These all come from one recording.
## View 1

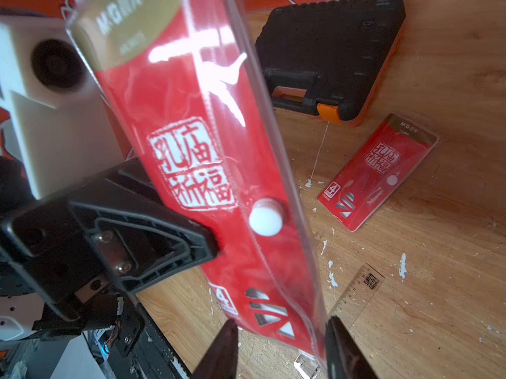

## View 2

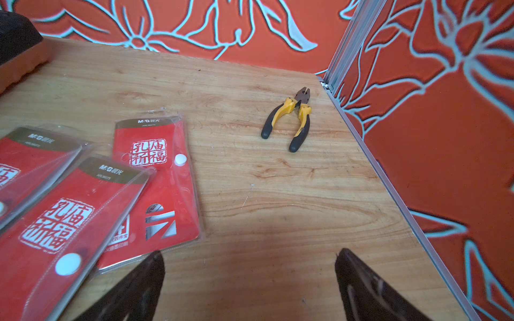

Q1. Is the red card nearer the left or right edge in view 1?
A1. right

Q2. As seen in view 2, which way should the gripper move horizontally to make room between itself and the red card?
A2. right

